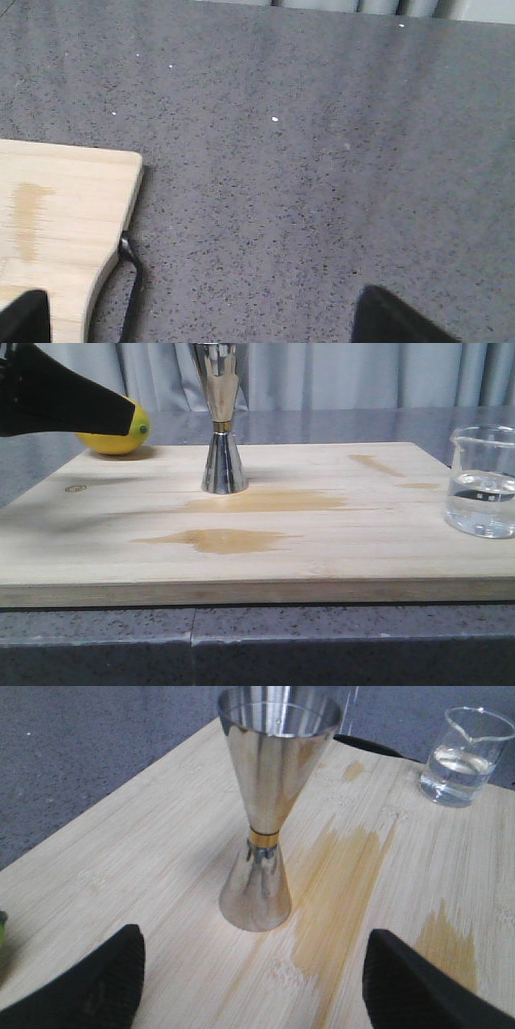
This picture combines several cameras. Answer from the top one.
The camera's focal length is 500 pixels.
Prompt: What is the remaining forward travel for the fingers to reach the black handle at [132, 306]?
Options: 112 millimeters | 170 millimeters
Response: 170 millimeters

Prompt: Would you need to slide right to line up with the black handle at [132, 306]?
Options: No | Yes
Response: No

